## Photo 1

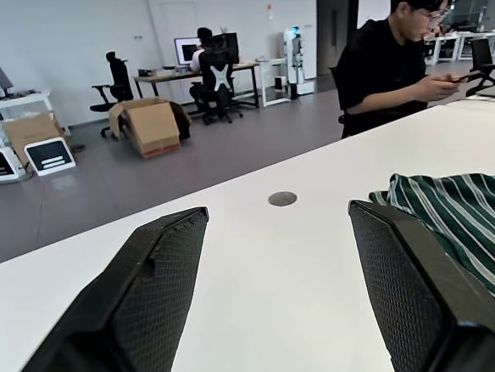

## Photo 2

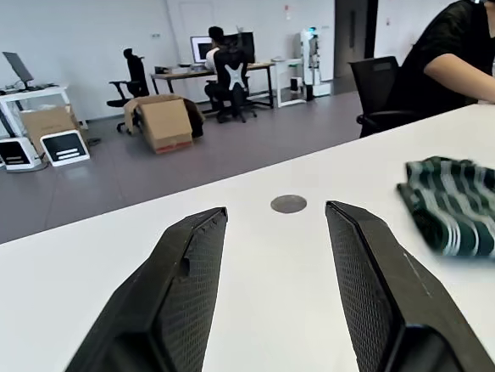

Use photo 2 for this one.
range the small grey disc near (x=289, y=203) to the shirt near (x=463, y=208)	22.4 centimetres
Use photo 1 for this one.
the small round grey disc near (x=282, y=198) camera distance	47.3 centimetres
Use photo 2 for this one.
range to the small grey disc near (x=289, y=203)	40.5 centimetres
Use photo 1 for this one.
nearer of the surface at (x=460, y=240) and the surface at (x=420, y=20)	The surface at (x=460, y=240)
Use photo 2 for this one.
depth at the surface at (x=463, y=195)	33.4 centimetres
